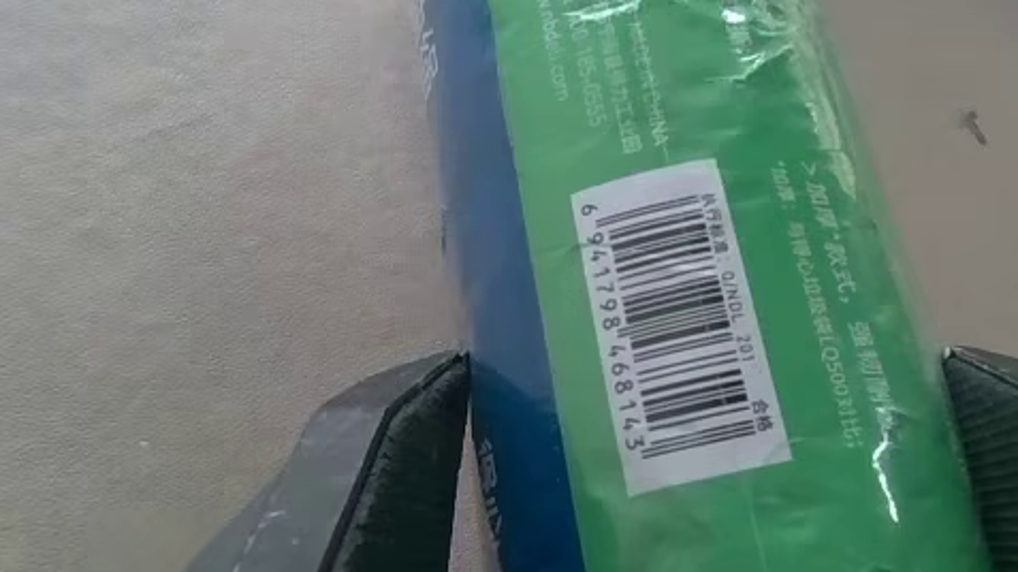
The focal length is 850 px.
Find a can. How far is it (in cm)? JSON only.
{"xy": [696, 363], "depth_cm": 7.6}
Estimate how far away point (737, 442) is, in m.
0.074
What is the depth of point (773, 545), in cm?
7.2
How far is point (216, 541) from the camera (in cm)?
6.4
